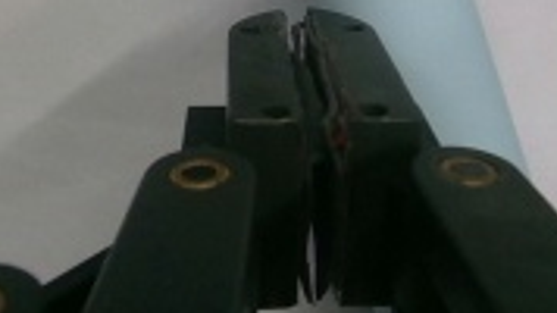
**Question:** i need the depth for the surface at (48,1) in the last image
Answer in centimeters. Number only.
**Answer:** 12.0

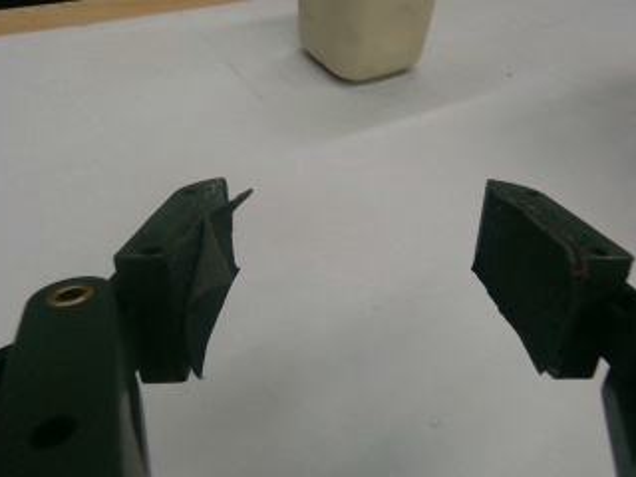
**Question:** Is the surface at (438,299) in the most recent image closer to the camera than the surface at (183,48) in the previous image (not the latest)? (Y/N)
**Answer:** N

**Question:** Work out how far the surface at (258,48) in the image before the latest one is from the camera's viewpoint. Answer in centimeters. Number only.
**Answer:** 9.5

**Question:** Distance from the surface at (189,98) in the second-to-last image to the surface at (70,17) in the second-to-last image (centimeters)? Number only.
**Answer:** 2.6

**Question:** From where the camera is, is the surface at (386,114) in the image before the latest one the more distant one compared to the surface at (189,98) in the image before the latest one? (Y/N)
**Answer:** N

